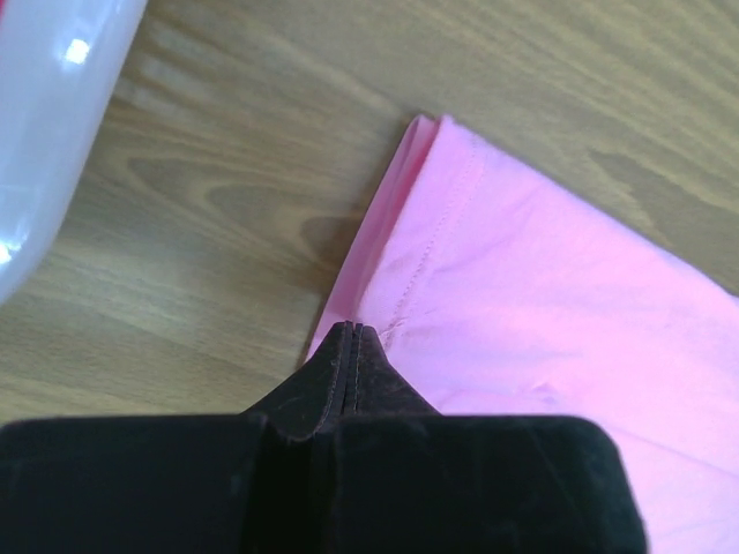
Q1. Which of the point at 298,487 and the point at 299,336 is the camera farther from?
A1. The point at 299,336 lies farther out.

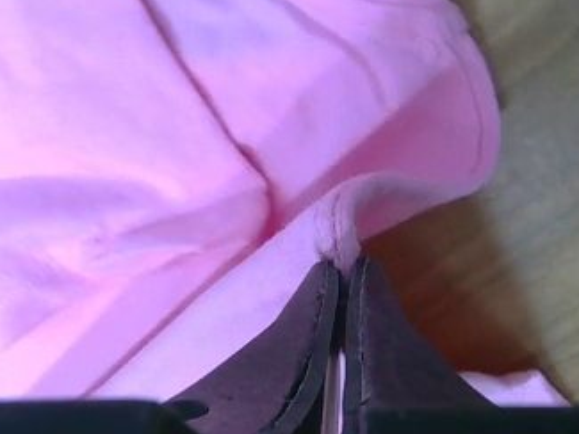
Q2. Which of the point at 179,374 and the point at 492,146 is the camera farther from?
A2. The point at 179,374 lies farther out.

